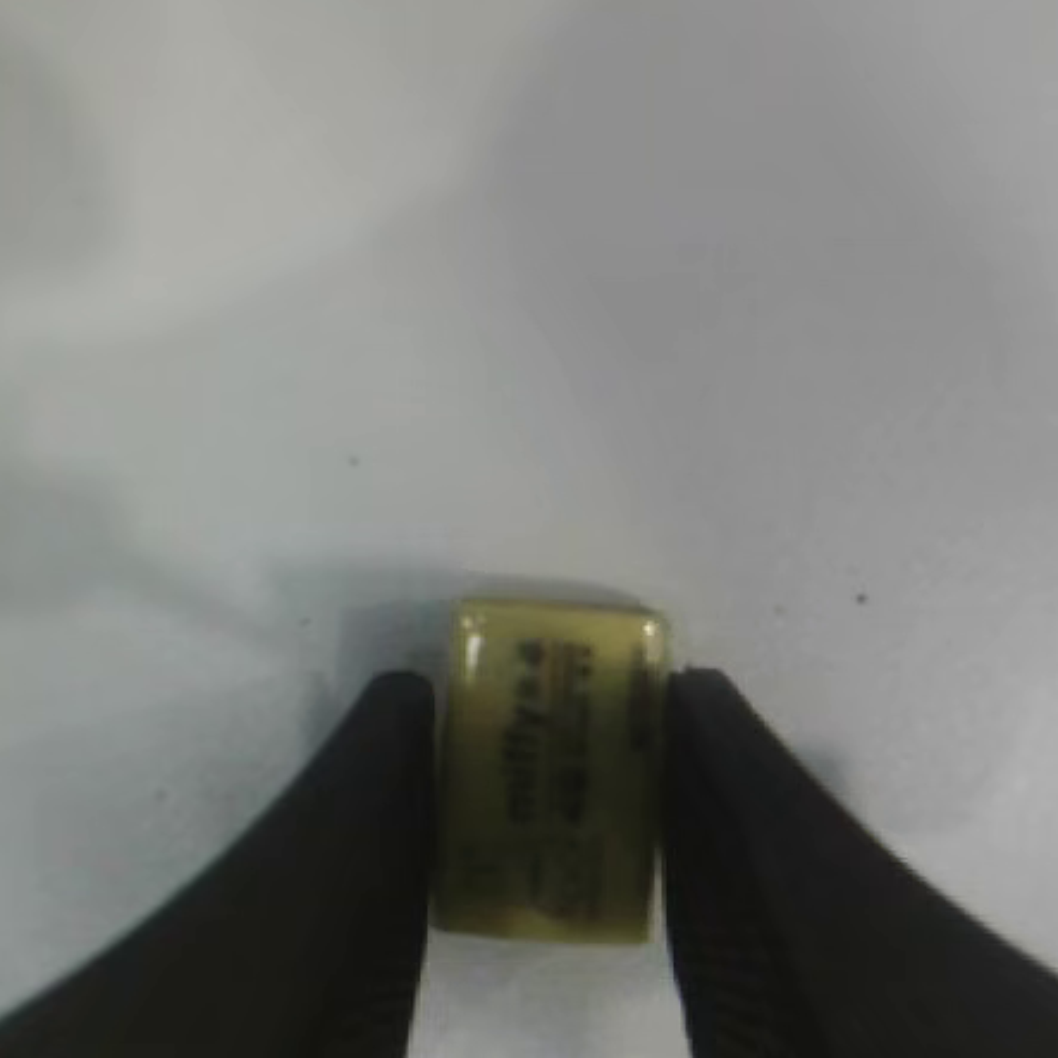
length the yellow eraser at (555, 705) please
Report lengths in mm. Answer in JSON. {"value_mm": 32}
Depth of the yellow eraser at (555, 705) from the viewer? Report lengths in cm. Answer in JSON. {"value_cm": 11.4}
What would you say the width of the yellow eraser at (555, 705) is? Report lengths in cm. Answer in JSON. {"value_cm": 2.1}
